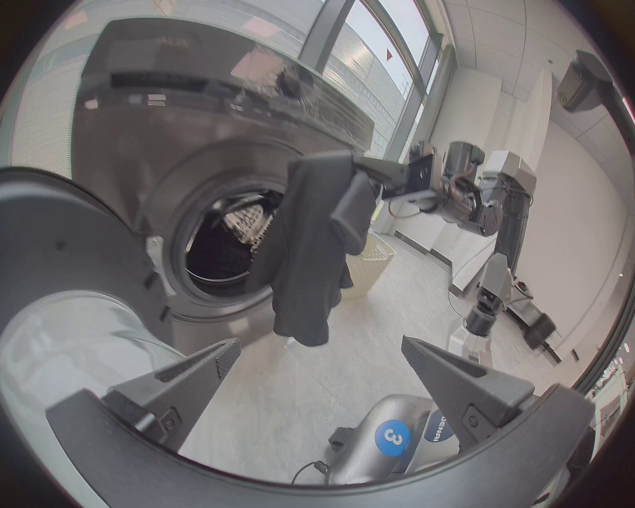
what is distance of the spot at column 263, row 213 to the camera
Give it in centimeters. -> 68.9 cm
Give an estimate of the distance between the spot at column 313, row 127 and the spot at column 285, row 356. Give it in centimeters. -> 74.6 cm
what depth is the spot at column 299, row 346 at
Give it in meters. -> 0.674 m
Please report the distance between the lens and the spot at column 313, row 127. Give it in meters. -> 0.271 m
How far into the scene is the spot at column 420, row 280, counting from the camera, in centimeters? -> 156.9 cm
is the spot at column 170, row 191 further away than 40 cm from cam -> no
